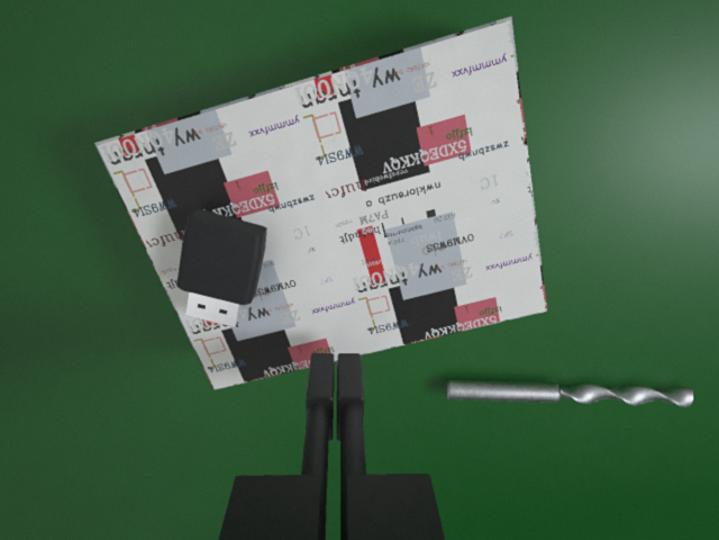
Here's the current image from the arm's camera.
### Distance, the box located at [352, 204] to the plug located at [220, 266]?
roughly 3.9 centimeters

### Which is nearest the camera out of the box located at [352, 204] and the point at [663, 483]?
the box located at [352, 204]

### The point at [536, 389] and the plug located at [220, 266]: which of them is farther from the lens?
the point at [536, 389]

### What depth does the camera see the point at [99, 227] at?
roughly 14.3 centimeters

